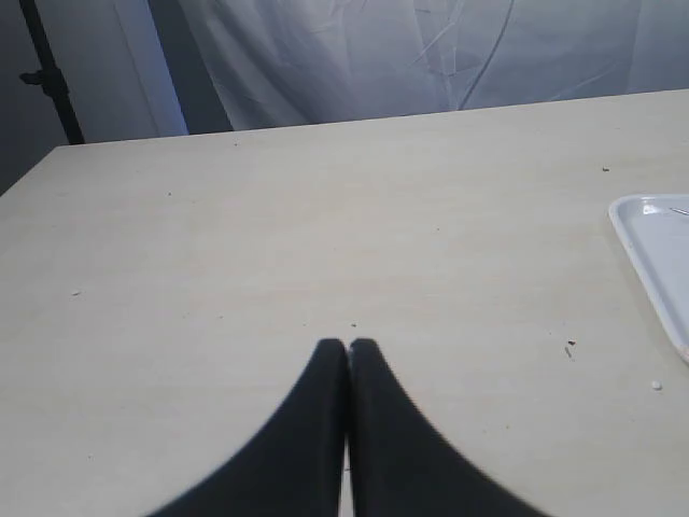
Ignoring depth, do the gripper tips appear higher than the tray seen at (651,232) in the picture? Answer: No.
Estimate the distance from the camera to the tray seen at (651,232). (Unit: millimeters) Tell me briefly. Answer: Maybe 416mm.
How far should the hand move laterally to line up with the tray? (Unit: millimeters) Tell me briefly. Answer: 238mm to the right, more or less.
